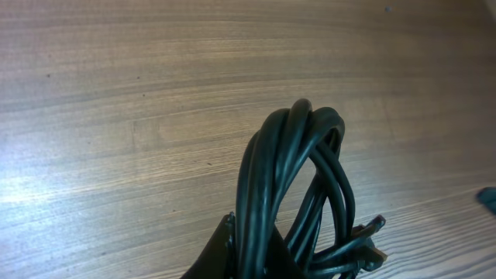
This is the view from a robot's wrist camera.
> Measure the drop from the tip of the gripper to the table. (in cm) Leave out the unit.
30.0
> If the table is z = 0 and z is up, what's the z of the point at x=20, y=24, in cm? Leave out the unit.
0.0
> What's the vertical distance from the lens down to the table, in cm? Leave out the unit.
39.8
